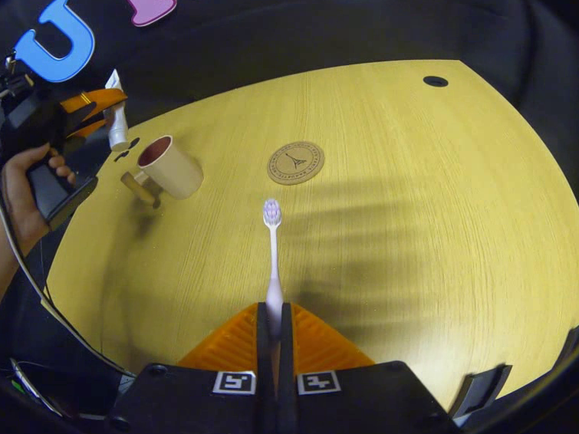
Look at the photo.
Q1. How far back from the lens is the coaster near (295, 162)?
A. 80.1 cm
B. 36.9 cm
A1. B

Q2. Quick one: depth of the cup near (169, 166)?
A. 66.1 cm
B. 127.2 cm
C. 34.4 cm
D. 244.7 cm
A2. C

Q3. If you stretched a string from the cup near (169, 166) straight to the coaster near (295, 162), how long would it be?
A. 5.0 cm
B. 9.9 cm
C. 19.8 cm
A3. C

